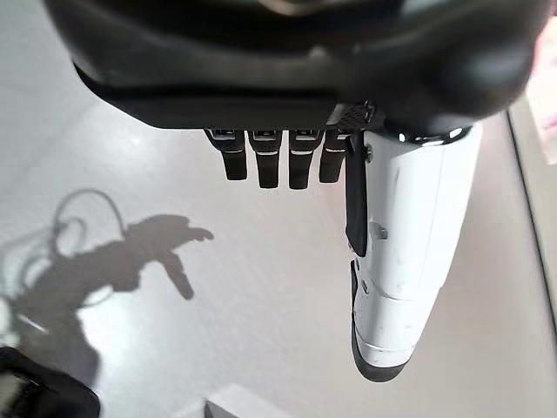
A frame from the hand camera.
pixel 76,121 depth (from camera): 19.9 in
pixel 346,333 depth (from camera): 26.7 in
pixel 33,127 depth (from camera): 18.5 in
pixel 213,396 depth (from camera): 19.8 in
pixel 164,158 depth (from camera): 22.5 in
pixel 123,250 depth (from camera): 19.4 in
